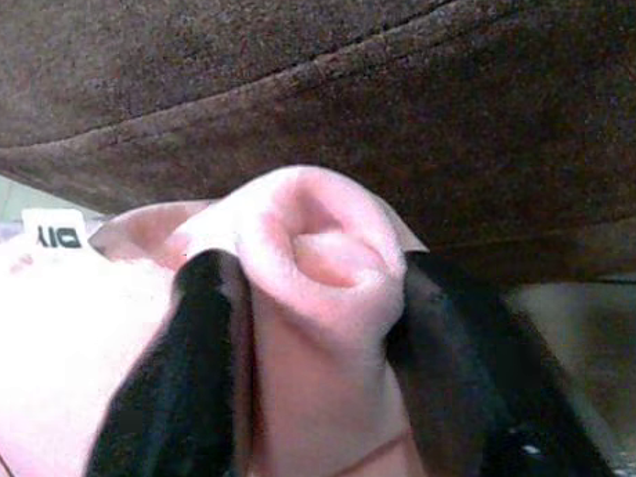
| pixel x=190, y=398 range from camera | 2.5in |
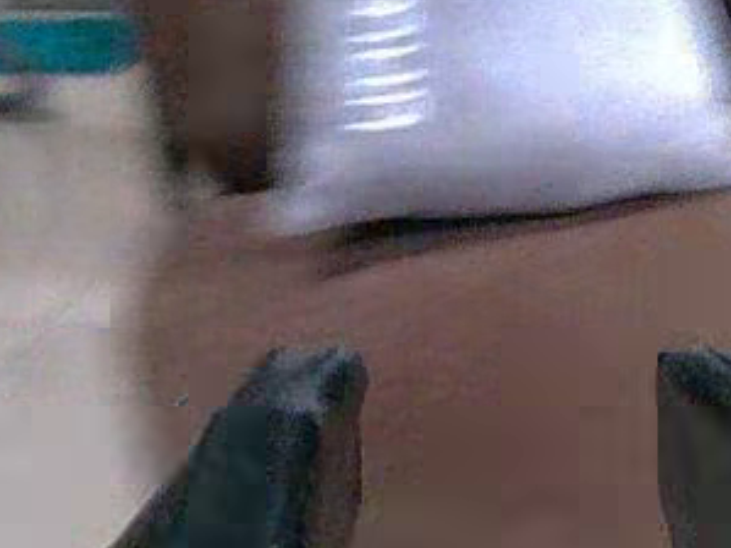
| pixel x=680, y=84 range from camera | 20.6in |
